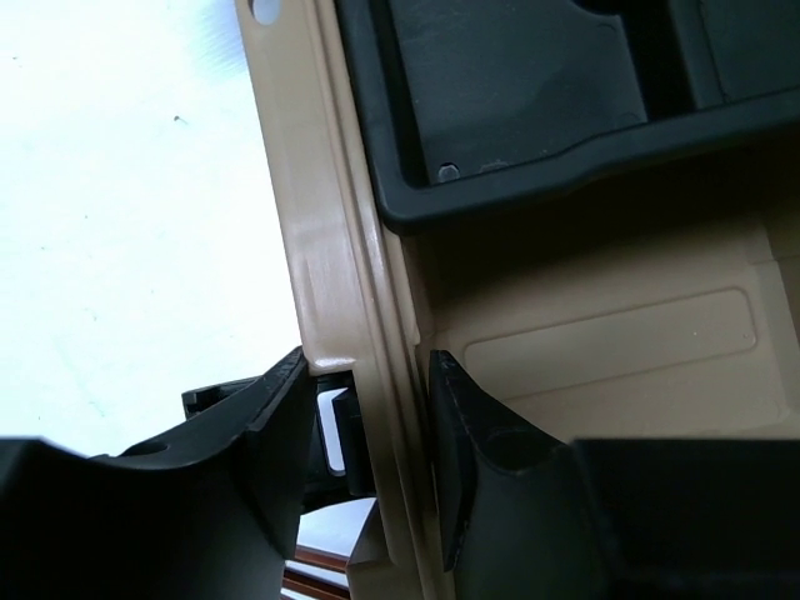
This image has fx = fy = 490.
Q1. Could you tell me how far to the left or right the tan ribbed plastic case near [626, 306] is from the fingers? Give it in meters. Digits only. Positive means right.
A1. 0.135

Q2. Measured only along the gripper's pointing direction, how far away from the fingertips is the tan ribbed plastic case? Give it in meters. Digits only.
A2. 0.089

